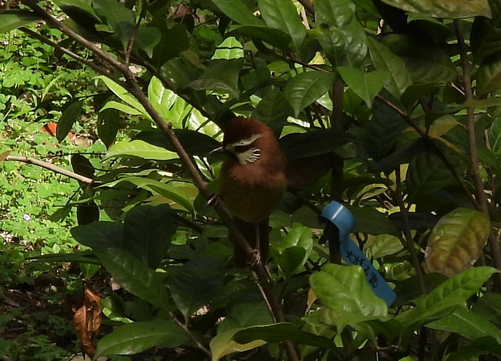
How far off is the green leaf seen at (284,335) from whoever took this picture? approximately 1.16 meters
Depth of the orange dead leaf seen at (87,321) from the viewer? approximately 1.43 meters
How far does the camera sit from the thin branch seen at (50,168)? approximately 1.81 meters
